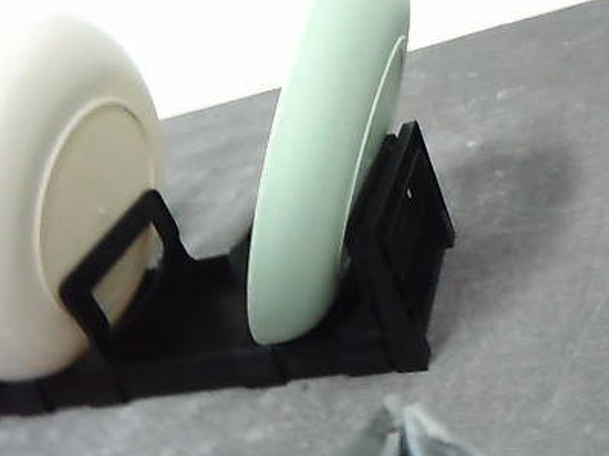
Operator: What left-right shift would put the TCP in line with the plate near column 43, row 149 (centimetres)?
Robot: left: 16.4 centimetres
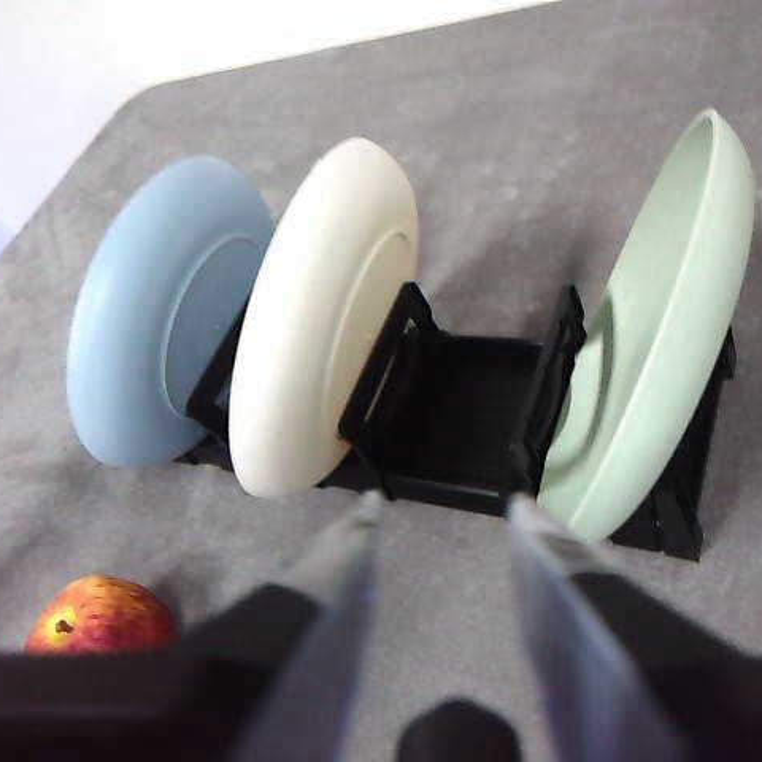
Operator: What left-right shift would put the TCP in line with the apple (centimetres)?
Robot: left: 18.5 centimetres
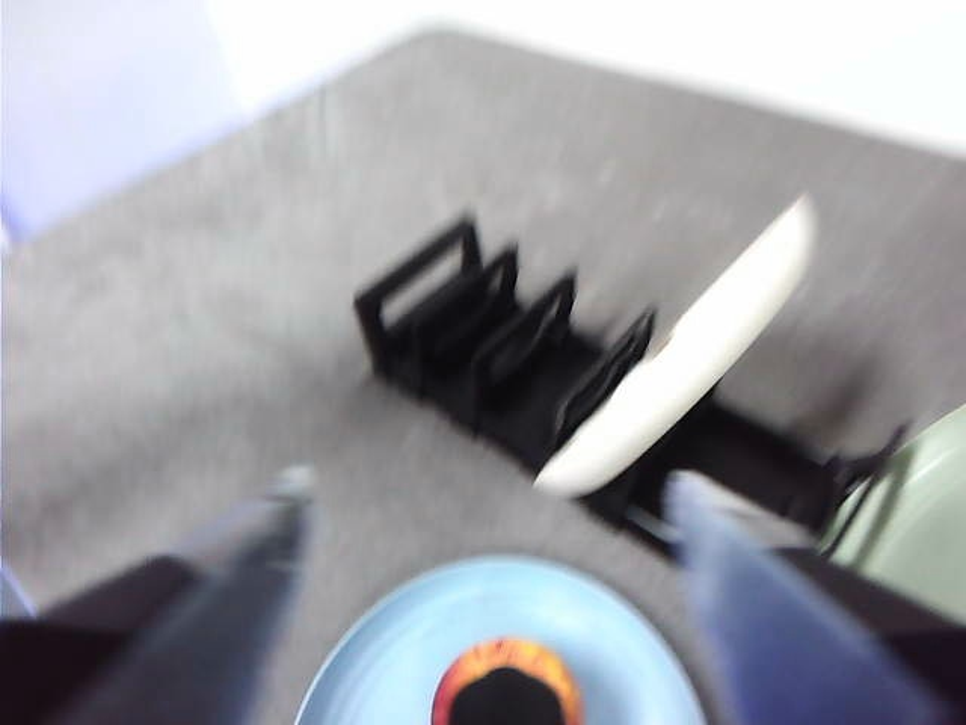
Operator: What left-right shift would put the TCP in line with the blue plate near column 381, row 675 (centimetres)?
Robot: left: 6.0 centimetres
